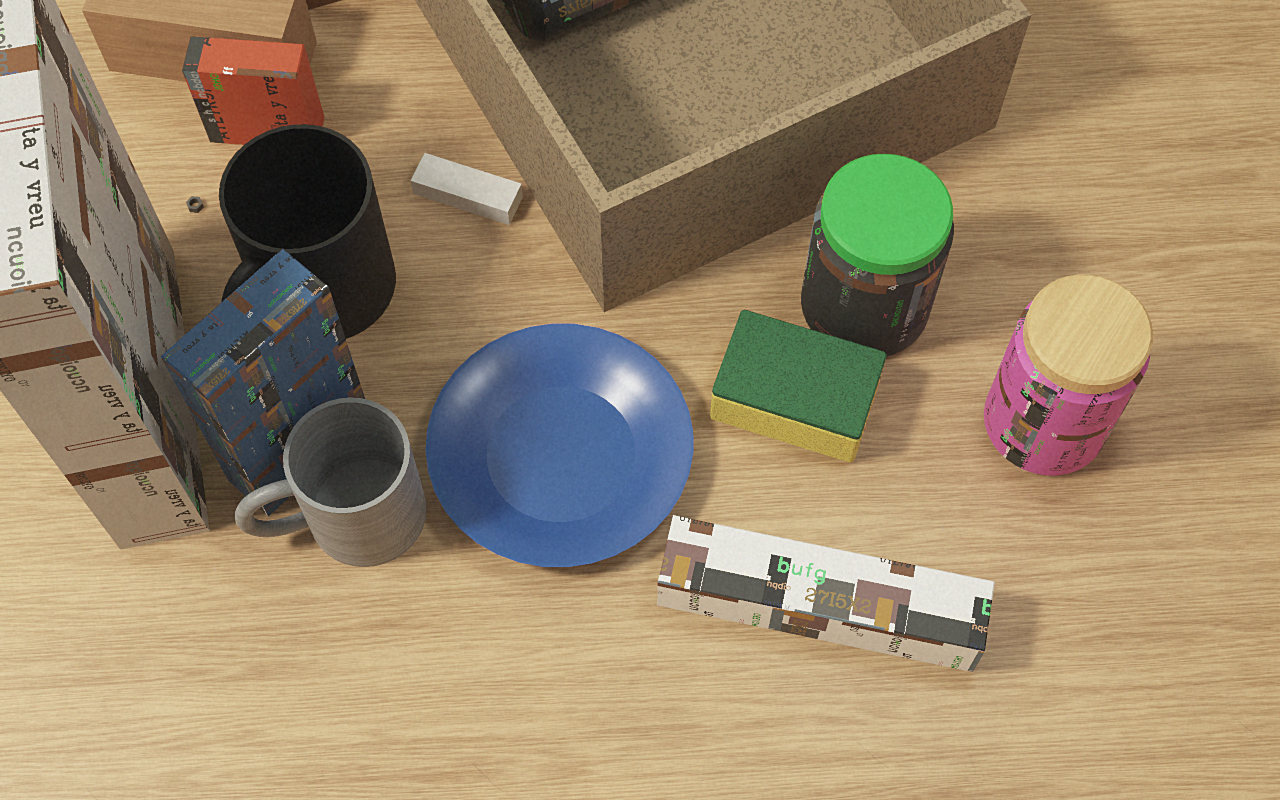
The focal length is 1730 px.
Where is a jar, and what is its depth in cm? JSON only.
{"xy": [877, 252], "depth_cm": 99.2}
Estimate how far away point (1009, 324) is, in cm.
110.6
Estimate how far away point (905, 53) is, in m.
1.196
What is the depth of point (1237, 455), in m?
1.066
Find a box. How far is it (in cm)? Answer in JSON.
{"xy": [263, 369], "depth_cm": 92.8}
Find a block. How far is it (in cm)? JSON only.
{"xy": [467, 188], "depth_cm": 113.2}
